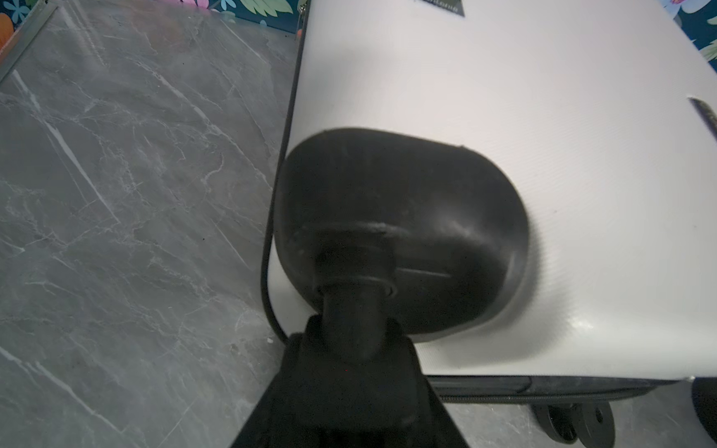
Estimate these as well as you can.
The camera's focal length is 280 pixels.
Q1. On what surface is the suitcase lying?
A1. A grey marble-patterned floor.

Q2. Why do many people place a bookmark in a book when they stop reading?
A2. A bookmark allows them to find the page where they stopped.

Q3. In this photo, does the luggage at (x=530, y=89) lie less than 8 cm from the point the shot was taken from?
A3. No

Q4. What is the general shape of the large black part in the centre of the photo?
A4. A rounded oval.

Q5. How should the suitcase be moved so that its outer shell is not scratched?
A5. It should be lifted or rolled on its wheels rather than dragged on its side.

